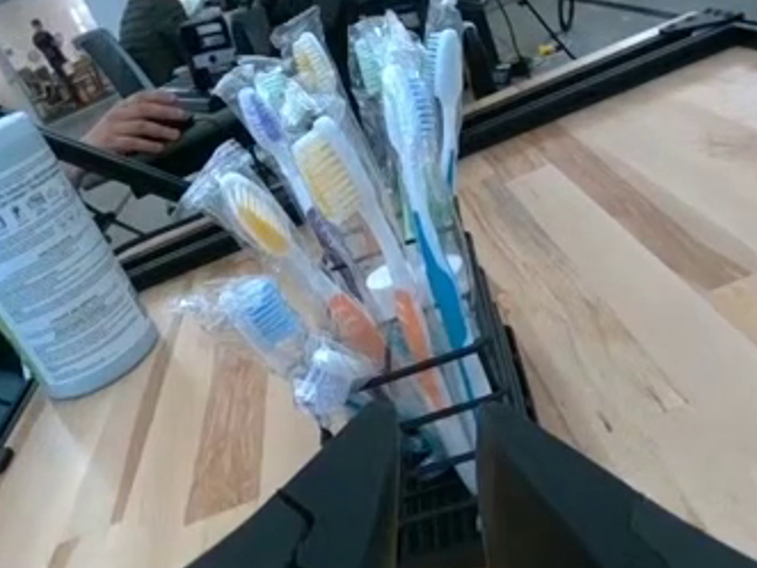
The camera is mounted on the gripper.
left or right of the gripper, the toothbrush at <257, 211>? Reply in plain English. The toothbrush at <257, 211> is positioned to the gripper's left.
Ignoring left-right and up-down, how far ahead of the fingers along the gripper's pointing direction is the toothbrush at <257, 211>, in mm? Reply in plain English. To be level with the toothbrush at <257, 211>, the gripper must still advance 131 millimeters.
